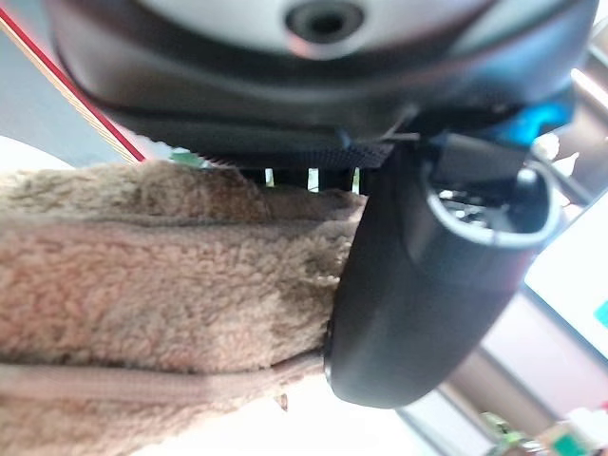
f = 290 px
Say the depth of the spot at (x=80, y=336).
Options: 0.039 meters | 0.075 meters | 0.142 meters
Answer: 0.075 meters
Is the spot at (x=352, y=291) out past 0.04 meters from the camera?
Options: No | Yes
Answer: Yes
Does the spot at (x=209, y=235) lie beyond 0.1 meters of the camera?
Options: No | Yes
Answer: No
